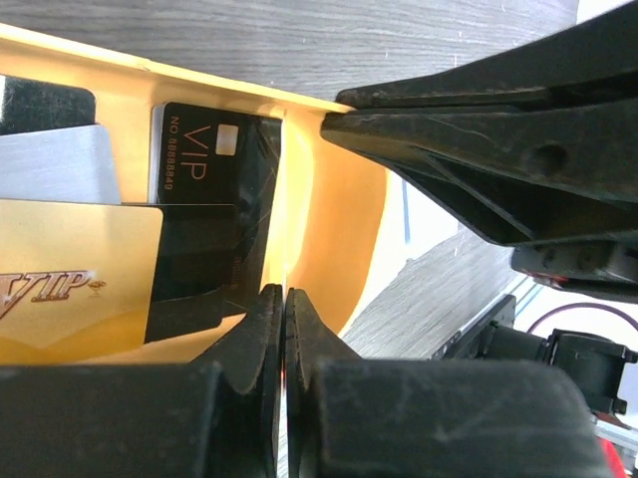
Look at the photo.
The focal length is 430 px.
the point at (490,73) to the point at (287,70) dist (cm) = 12.7
the point at (17,316) to the point at (151,252) dist (cm) = 4.6
the point at (486,186) to the point at (616,252) dist (cm) = 3.9
